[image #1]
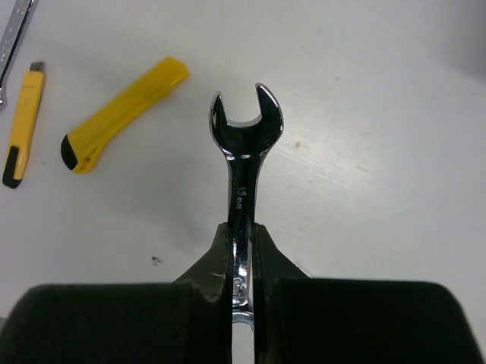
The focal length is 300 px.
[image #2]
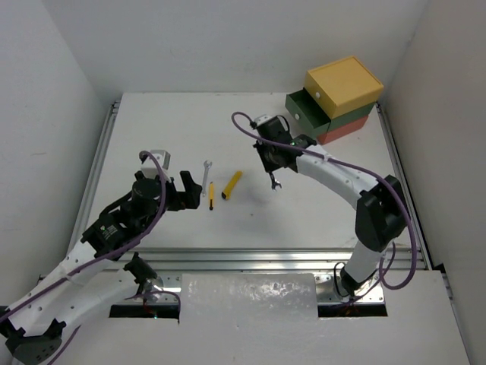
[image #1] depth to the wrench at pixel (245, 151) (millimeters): 121
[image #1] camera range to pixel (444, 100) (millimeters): 255
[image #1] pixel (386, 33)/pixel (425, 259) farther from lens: pixel (425, 259)
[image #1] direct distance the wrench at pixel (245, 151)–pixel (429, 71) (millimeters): 218
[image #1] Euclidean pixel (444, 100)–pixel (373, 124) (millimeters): 65
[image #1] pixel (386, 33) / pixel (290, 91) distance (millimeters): 91
